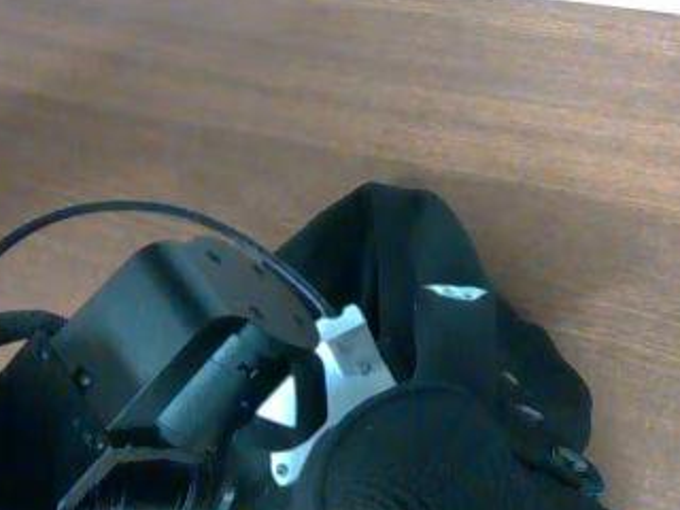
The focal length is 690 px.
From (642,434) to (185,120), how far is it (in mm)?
422

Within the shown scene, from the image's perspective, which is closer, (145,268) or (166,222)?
(145,268)

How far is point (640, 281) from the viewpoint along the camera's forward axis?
42.0 centimetres

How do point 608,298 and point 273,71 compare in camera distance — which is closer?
point 608,298

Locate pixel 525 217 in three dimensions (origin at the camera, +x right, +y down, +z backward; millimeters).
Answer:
(127, -25, -461)

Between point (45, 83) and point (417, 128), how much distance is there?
34.7 cm

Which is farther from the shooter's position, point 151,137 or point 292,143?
point 151,137

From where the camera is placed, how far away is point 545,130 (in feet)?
1.56

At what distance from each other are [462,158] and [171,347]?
0.33m

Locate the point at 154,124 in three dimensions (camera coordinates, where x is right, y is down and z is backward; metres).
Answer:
(-0.148, -0.106, -0.597)

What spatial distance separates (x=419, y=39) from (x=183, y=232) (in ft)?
0.77

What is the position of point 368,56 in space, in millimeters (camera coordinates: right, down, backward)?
(24, -153, -546)

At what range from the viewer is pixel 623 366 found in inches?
16.04

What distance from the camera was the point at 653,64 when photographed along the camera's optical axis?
463 millimetres

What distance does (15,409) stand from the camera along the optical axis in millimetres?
226

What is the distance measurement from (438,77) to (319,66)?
3.87 inches

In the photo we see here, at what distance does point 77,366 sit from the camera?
22.0 centimetres

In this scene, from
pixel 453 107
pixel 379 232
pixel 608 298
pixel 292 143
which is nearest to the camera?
pixel 608 298

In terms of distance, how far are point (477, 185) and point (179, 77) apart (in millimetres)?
275

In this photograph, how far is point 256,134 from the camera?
558 millimetres

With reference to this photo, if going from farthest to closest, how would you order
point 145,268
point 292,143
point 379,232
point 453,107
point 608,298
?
point 292,143 > point 453,107 > point 379,232 > point 608,298 > point 145,268

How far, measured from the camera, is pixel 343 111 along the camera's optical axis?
538 millimetres

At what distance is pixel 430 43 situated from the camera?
53.1 centimetres
